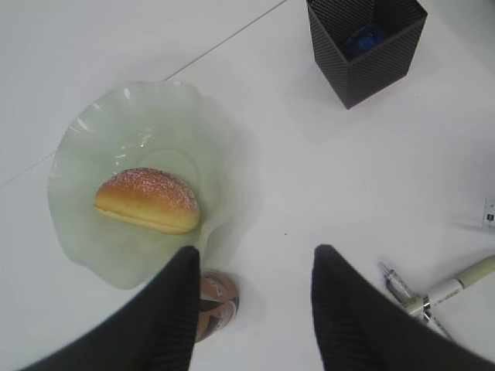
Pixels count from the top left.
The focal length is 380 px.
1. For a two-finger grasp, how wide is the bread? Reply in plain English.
About 2.3 in.
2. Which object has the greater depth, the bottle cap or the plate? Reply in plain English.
The plate is the farther one.
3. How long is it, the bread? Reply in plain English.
I'd put the bread at 4.1 in.
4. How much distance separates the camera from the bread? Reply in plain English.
About 14.8 in.
